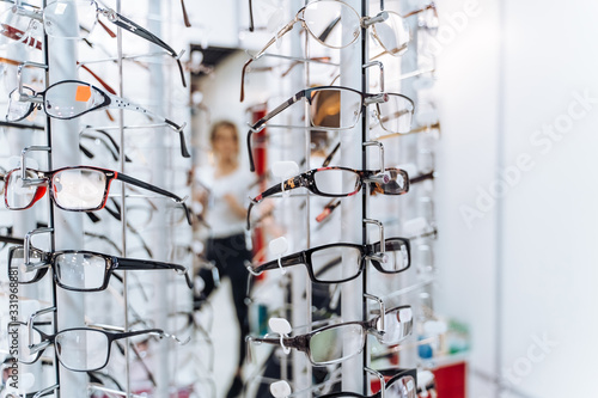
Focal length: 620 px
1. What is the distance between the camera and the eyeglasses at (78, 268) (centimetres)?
66.8 centimetres
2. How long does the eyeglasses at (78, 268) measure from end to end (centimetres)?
19.0 centimetres
